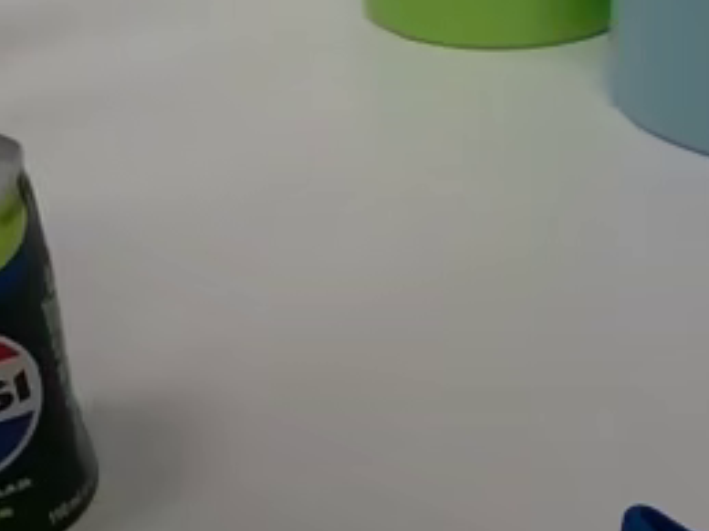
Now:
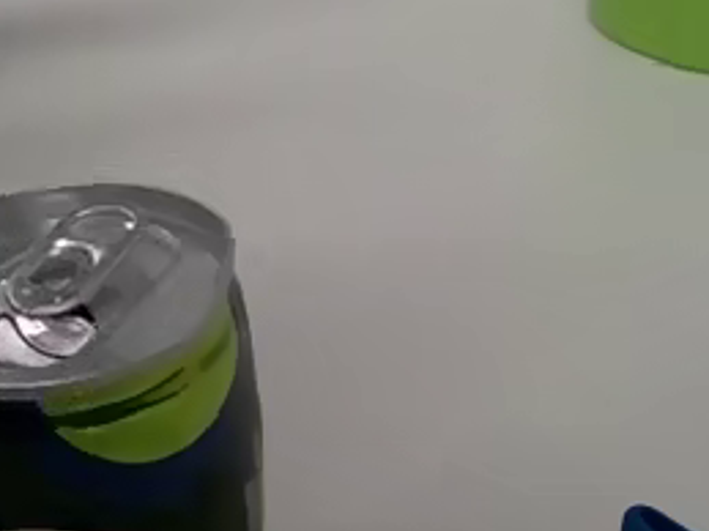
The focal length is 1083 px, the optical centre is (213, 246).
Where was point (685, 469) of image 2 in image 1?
[386, 318]
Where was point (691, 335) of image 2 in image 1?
[404, 233]
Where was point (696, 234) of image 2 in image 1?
[420, 165]
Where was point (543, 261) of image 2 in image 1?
[305, 193]
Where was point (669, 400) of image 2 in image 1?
[381, 277]
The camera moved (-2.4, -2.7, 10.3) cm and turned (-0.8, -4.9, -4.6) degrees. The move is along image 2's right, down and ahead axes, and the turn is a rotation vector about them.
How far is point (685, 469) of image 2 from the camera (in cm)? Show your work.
Match in image 1: (386, 318)
Lens distortion: small
With the camera's turn undone = (386, 318) rotated by (0.8, 4.9, 4.6) degrees = (476, 322)
Shift in x = 476 - 685 = -209 px
Pixels from centre = 476 - 213 = 263 px
Depth = (focal length × move right - pixels from centre × move ahead) / shift = (1083 × (-2.4) - 263 × 10.3) / (-209) = (-2599.2 - 2708.9) / (-209) = -5308.1 / (-209) = 25.4 cm
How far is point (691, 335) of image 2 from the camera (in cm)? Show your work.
Match in image 1: (404, 233)
Lens distortion: small
With the camera's turn undone = (404, 233) rotated by (0.8, 4.9, 4.6) degrees = (502, 237)
Shift in x = 502 - 691 = -189 px
Pixels from centre = 502 - 213 = 289 px
Depth = (focal length × move right - pixels from centre × move ahead) / shift = (1083 × (-2.4) - 289 × 10.3) / (-189) = (-2599.2 - 2976.7) / (-189) = -5575.9 / (-189) = 29.5 cm
